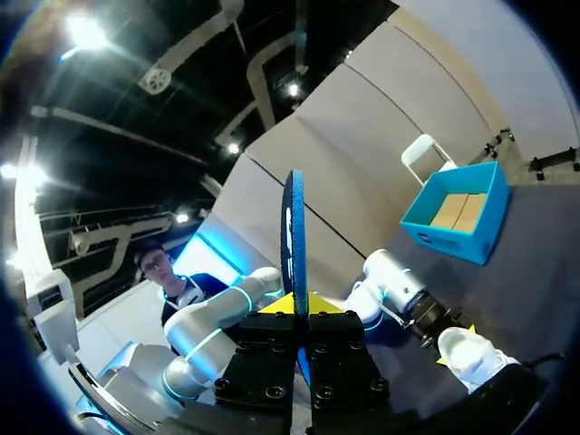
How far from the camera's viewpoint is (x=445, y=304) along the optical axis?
405mm

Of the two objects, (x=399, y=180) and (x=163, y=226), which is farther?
(x=163, y=226)

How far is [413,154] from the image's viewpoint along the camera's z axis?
1.602 meters

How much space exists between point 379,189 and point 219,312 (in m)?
1.886

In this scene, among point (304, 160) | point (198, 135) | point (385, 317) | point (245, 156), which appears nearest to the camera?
point (385, 317)

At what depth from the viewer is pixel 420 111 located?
1.438m

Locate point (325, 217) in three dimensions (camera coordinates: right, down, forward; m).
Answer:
(0.205, -0.052, 1.672)

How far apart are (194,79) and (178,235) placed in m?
4.361

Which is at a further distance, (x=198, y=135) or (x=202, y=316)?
(x=198, y=135)

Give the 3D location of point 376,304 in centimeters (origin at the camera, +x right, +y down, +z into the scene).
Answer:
(18.9, 21.0, 43.1)

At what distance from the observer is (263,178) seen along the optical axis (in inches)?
63.65

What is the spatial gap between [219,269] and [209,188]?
13.853ft

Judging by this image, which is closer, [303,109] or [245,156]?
[245,156]

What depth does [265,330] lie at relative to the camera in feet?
0.249

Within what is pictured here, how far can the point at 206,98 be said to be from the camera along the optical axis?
3307mm

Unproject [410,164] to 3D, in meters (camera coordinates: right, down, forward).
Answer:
(1.109, -0.598, 1.664)

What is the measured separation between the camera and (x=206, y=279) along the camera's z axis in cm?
105.1

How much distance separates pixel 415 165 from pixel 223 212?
209.7cm

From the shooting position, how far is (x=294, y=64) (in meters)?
3.977

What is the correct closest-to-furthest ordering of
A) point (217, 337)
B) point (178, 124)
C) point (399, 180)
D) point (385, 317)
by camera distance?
point (217, 337), point (385, 317), point (399, 180), point (178, 124)

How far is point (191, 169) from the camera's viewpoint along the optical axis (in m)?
4.575

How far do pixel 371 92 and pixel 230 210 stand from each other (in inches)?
75.42

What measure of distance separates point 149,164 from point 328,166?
172.19 inches
